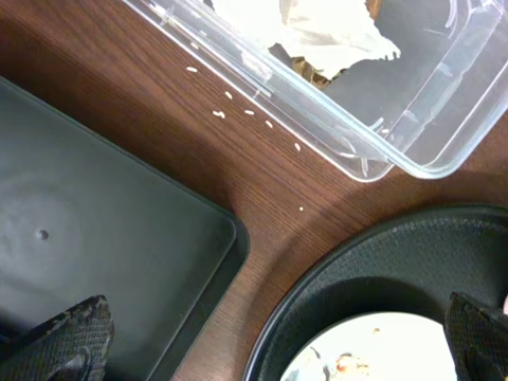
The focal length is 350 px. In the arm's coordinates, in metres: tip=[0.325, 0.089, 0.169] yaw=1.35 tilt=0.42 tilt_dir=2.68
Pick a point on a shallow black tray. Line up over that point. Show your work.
Shallow black tray: at (443, 250)
Spot straight below the gripper: (254, 221)
Offset right in the picture ~ 0.160 m
Offset up in the picture ~ -0.025 m
Picture right, in the arm's axes = (cos(yaw), sin(yaw)) = (cos(1.35), sin(1.35)) = (0.219, 0.976)
Picture up, in the arm's axes = (-sin(yaw), cos(yaw)) = (-0.976, 0.219)
Move = offset right * picture right + offset up * picture up = 0.160 * (0.219, 0.976) + (-0.025) * (-0.976, 0.219) = (0.059, 0.151) m
New position = tip + move = (0.325, 0.089) + (0.059, 0.151) = (0.384, 0.240) m
Length of the move = sqrt(0.059**2 + 0.151**2) = 0.162 m
Lined up before moving (within 0.02 m)? 0.162 >= 0.02, so no
